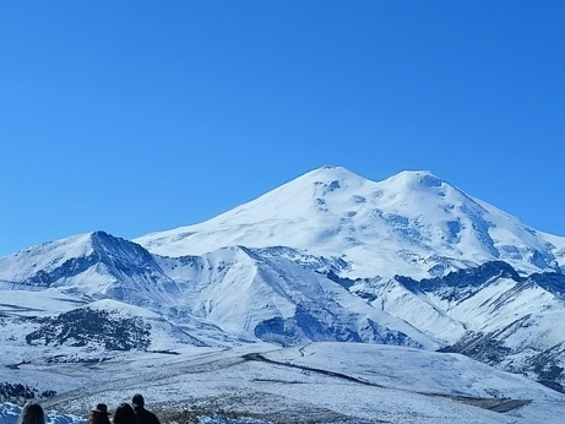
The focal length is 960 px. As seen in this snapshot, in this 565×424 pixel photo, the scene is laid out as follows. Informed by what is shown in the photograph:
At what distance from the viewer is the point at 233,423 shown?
137 feet

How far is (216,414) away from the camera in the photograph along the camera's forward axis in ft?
141

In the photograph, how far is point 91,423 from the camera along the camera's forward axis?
13733 millimetres

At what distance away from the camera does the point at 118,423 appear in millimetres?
10301

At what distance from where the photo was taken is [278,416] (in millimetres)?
72912

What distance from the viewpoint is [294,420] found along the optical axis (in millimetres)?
68139

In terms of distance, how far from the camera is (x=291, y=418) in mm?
71565

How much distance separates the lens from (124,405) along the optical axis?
10421 mm
